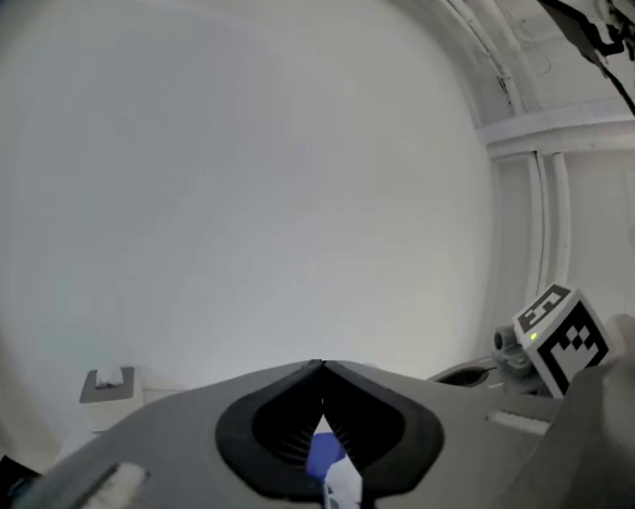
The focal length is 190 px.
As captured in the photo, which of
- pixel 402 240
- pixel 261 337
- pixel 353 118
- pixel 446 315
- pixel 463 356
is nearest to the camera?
pixel 261 337

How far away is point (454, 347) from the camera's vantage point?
2.760 ft

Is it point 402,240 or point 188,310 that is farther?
point 402,240

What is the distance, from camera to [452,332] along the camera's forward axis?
0.804 m

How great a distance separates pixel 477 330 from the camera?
0.985m

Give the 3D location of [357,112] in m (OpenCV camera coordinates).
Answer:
(0.119, -0.434, 0.495)

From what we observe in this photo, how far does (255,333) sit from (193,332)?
139 millimetres

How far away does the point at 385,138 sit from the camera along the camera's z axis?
543 mm

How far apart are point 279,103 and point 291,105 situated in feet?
0.105

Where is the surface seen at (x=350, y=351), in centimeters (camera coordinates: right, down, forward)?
(10.2, 29.1, 51.6)

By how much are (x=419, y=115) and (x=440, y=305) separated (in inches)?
31.78

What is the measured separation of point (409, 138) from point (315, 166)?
426 mm

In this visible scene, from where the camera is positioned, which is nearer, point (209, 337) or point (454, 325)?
point (209, 337)

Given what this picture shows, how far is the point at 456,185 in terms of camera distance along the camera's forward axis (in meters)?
0.745

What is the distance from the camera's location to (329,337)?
1.584ft

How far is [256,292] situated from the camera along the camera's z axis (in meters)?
0.398

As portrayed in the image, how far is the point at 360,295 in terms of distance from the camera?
1.702 feet

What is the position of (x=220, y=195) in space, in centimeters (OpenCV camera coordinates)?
(-19.9, -12.6, 35.8)

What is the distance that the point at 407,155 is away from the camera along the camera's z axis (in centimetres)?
58.9

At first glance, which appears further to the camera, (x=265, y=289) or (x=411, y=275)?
(x=411, y=275)

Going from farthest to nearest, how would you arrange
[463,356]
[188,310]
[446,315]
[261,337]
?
[463,356], [446,315], [261,337], [188,310]

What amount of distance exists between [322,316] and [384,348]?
0.964 feet

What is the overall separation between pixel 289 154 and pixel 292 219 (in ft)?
0.519
